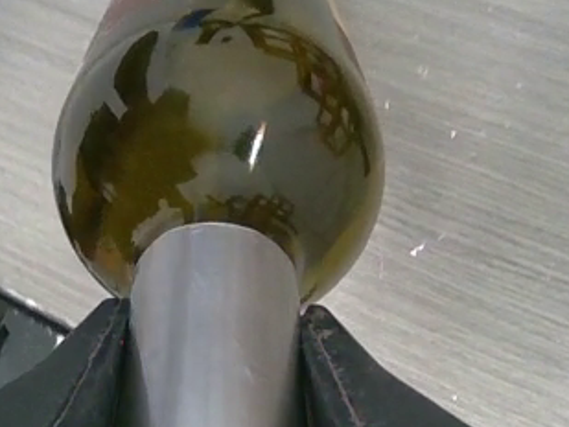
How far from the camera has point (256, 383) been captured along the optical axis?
4.57 inches

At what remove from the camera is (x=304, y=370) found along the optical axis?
13.0 cm

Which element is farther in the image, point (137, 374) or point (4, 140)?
point (4, 140)

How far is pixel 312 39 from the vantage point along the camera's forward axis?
163 millimetres

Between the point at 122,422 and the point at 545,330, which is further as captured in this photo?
the point at 545,330

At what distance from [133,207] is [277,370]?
0.163 ft

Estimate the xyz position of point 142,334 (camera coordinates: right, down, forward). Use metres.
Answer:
(-0.023, 0.019, 0.125)

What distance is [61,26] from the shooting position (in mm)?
445

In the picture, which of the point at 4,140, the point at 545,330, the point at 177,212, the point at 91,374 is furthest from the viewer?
the point at 4,140

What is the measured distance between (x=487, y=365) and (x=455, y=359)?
14 millimetres

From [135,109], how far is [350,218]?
4.8 centimetres

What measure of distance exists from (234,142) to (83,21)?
325mm

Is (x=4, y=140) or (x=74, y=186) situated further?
(x=4, y=140)

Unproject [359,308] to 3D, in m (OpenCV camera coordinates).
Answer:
(0.036, 0.047, 0.397)

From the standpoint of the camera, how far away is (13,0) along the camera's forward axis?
453 mm

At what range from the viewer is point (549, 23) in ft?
1.240

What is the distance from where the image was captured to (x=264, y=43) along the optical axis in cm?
15.6

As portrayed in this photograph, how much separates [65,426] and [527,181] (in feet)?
1.064

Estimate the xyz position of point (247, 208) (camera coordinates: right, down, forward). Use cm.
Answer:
(-0.7, -0.1, 14.7)

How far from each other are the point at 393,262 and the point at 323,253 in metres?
0.239

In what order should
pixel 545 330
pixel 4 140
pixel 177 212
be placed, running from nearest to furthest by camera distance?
pixel 177 212
pixel 545 330
pixel 4 140

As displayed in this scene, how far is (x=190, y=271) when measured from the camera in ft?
0.424

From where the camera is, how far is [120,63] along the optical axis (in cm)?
16.1
